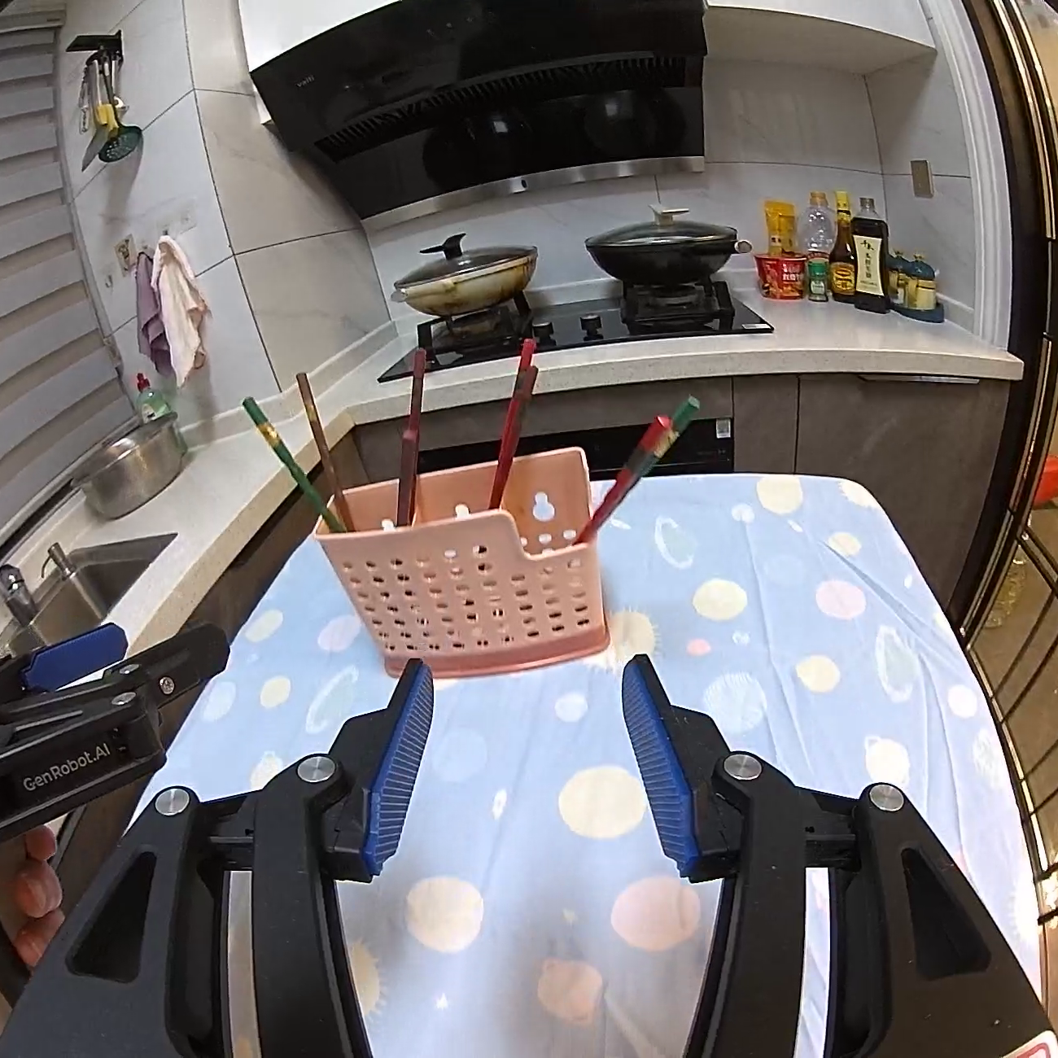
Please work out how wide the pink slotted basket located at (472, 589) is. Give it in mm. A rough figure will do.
176 millimeters

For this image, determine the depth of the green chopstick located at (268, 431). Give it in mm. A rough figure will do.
301 millimeters

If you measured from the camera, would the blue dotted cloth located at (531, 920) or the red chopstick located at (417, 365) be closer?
the blue dotted cloth

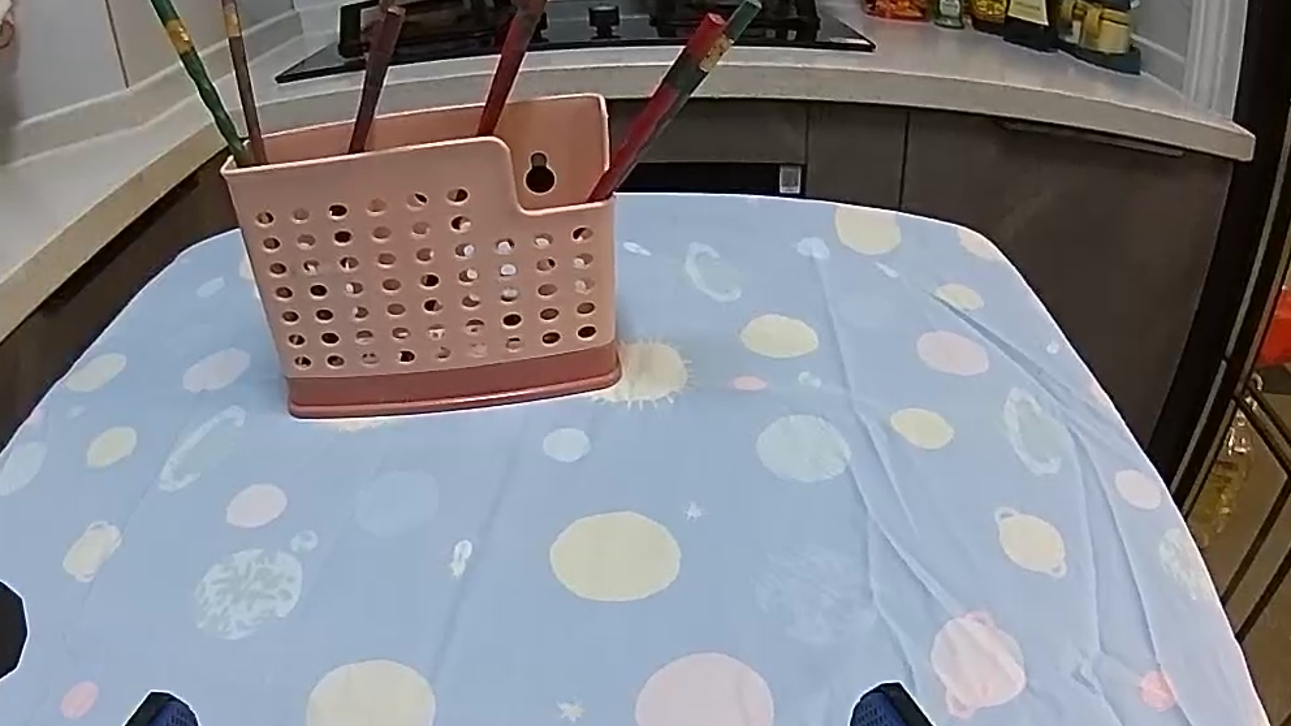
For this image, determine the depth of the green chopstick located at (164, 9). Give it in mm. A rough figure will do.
312 millimeters

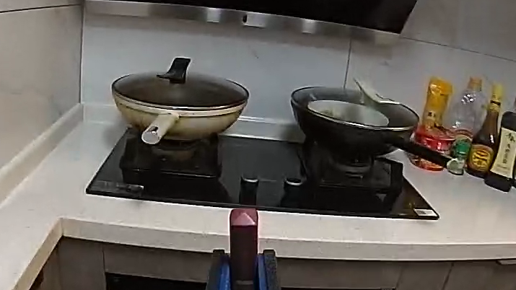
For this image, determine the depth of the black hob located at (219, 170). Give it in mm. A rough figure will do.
1030 millimeters

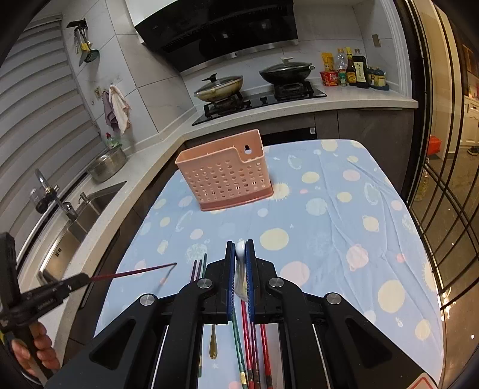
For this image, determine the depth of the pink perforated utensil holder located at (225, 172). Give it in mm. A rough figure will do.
380 millimeters

